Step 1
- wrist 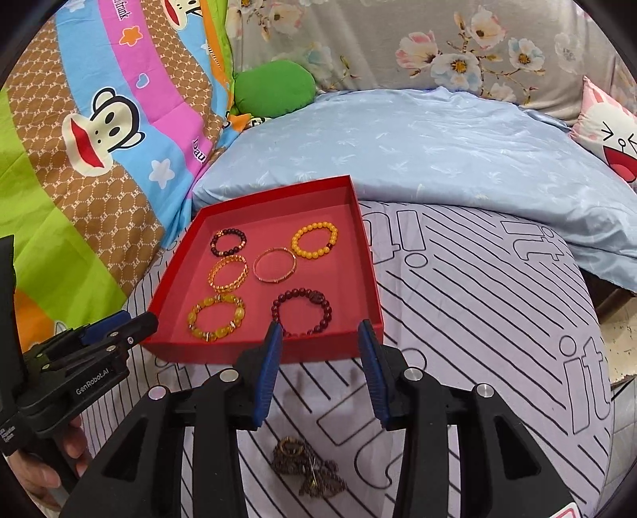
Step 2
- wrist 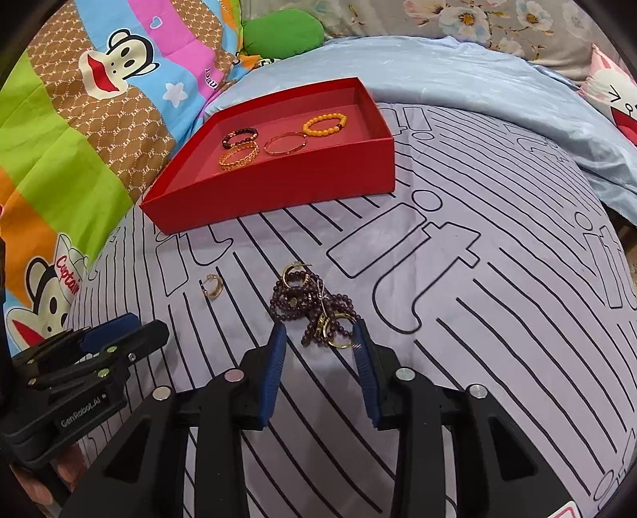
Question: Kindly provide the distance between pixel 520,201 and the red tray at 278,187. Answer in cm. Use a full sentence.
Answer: The estimated distance from the red tray at 278,187 to pixel 520,201 is 21.2 cm.

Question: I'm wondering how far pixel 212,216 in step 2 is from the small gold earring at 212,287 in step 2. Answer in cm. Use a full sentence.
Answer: The actual distance between the small gold earring at 212,287 in step 2 and pixel 212,216 in step 2 is close to 7.4 cm.

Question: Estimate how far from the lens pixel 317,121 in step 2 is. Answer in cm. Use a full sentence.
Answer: The distance between the lens and pixel 317,121 in step 2 is 30.3 cm.

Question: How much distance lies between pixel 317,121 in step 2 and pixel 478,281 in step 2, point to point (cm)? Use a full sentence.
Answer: In the real scene, pixel 317,121 in step 2 and pixel 478,281 in step 2 are separated by 29.2 cm, point to point.

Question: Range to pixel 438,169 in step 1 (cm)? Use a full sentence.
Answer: The z-distance from the camera to pixel 438,169 in step 1 is 33.6 cm.

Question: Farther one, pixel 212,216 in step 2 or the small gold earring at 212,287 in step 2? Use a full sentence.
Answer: Comparing the small gold earring at 212,287 in step 2 and pixel 212,216 in step 2, the more distant object is pixel 212,216 in step 2.

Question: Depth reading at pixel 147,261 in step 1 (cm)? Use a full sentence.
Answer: The distance from the camera to pixel 147,261 in step 1 is 36.8 cm.

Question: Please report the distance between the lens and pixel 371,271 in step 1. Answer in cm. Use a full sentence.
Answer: The scene depth at pixel 371,271 in step 1 is 20.6 cm.

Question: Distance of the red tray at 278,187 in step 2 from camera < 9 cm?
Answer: No.

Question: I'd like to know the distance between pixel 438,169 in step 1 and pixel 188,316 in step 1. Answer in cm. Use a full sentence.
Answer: A string stretched from pixel 438,169 in step 1 to pixel 188,316 in step 1 would measure 41.1 cm.

